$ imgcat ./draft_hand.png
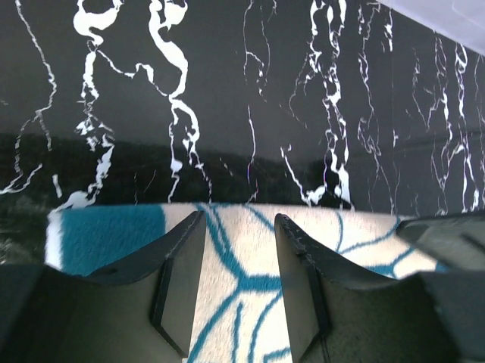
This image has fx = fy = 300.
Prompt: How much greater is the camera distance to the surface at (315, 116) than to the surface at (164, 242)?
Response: 13.7 cm.

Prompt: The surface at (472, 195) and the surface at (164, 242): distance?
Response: 38.8 cm.

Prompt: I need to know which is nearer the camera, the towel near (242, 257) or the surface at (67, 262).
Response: The surface at (67, 262).

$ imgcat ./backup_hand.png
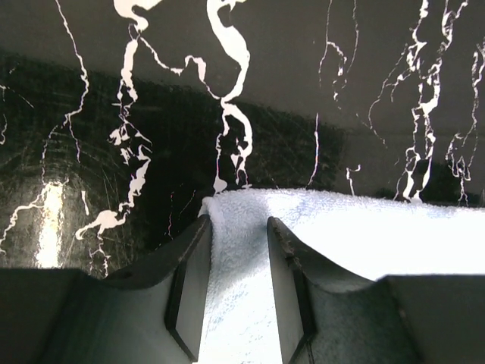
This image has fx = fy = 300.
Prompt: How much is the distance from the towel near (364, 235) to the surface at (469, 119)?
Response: 11.8 cm.

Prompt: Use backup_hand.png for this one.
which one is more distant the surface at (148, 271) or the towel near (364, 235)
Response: The towel near (364, 235).

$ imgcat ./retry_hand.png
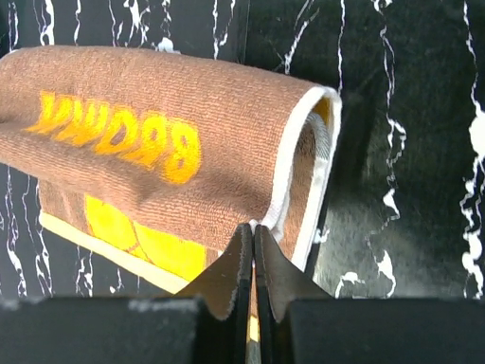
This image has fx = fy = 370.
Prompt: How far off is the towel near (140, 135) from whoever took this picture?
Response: 20.2 cm.

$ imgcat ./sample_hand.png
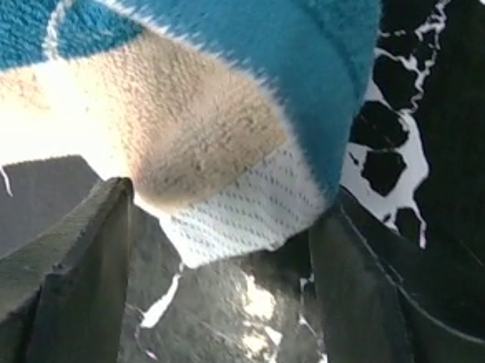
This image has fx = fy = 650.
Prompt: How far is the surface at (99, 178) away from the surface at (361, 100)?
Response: 8.5 cm.

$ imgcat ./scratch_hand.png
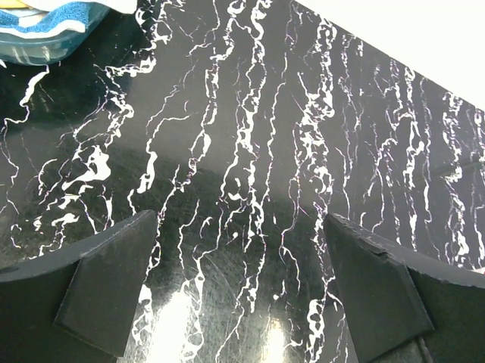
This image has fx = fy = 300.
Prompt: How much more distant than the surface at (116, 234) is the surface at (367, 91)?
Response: 43.5 cm.

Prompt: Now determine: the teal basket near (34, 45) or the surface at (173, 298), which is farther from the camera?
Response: The surface at (173, 298).

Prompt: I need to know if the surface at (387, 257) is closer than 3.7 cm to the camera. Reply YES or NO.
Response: NO.

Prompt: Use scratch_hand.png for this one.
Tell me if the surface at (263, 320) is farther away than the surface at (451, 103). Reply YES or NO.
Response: NO.

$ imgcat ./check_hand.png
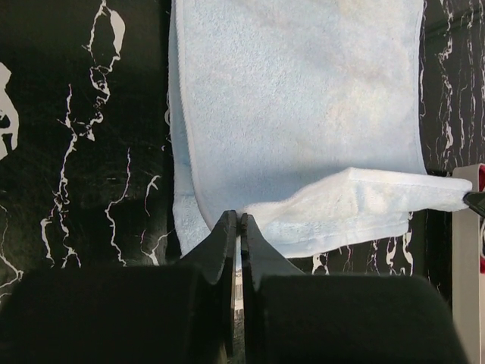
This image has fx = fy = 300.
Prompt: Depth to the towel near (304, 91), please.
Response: 27.6 cm.

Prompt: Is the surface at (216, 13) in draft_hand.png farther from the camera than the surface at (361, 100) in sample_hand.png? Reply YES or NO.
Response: YES.

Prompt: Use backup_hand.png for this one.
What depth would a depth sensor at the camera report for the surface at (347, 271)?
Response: 8.0 cm.

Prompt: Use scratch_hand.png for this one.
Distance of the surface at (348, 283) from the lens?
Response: 12.0 cm.

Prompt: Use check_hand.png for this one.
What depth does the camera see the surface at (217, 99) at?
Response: 22.4 cm.

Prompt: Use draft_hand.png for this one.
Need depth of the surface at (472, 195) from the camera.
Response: 34.6 cm.

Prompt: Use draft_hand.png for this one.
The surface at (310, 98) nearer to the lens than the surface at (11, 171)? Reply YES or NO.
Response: NO.

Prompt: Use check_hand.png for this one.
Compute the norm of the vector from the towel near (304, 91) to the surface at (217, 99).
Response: 9.5 cm.

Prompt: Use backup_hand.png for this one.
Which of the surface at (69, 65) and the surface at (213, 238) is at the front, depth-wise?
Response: The surface at (69, 65).

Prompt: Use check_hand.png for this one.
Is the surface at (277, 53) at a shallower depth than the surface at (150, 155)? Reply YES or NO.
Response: NO.

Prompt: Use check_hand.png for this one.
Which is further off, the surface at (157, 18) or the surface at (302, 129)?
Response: The surface at (302, 129).

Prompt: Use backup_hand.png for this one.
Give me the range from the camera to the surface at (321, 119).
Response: 16.7 cm.

